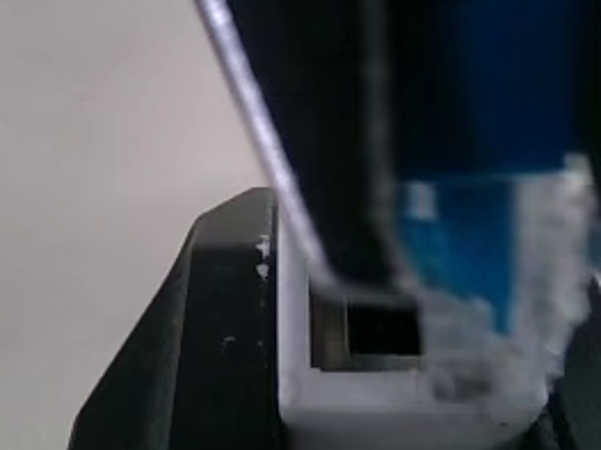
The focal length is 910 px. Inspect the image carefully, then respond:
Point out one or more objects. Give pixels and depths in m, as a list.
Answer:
- white coupler (391, 435): 0.065 m

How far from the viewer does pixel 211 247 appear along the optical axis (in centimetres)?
7.7

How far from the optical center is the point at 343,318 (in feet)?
0.225

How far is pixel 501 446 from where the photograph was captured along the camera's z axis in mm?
67

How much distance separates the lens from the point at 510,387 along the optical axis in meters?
0.064

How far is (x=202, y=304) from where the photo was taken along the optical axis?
0.072 metres

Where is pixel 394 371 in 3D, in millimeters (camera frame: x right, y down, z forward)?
(7, 10, 66)

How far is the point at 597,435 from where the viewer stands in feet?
0.210

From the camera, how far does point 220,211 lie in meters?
0.082

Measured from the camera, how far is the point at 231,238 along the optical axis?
0.078 metres

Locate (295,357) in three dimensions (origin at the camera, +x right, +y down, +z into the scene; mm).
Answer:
(0, 9, 66)
